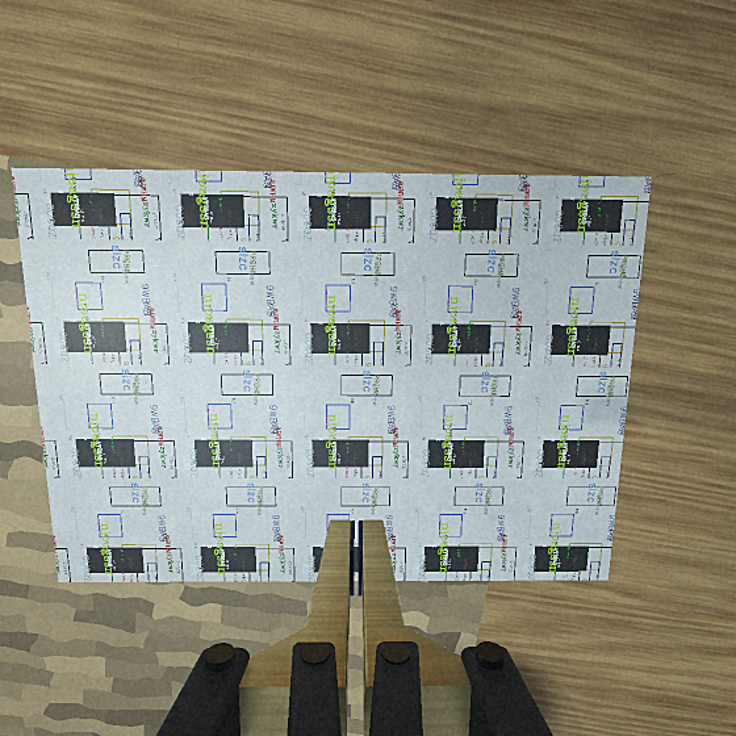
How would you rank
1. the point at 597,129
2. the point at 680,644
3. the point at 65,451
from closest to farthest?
the point at 597,129, the point at 65,451, the point at 680,644

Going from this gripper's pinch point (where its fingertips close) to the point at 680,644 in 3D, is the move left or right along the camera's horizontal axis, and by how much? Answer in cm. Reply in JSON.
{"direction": "right", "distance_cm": 18.0}

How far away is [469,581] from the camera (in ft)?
0.921

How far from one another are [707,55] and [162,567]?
0.365 metres

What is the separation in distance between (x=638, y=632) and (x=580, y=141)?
0.264 metres

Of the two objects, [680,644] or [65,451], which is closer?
[65,451]

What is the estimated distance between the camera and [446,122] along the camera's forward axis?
237 mm

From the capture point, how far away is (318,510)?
0.889 feet

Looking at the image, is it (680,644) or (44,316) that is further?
(680,644)

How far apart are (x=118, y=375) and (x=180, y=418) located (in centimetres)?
3.7

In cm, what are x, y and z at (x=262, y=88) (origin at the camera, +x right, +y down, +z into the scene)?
(-4.8, -12.6, 23.2)

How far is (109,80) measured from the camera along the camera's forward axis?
230 mm

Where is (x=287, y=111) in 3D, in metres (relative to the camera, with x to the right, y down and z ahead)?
(-0.037, -0.117, 0.234)

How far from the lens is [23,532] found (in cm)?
27.0

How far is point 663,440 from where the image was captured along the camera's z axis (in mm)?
268

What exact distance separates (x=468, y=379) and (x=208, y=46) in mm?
194

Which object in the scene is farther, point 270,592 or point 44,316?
point 270,592

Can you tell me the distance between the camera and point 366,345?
25.5 cm

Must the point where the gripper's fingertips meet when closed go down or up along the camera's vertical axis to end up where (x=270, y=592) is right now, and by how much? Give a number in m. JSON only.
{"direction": "down", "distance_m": 0.076}

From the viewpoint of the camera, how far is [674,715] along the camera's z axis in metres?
0.300

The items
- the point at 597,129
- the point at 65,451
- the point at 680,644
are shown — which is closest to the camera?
the point at 597,129

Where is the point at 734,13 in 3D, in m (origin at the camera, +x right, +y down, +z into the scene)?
(0.164, -0.159, 0.231)

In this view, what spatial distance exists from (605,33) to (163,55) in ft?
0.648

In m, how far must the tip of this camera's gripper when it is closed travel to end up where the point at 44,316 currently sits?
0.204

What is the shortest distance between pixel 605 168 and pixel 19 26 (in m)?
0.271

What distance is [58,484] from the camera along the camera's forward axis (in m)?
0.265

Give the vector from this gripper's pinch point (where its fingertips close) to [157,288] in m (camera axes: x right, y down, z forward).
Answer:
(-0.098, -0.083, 0.114)
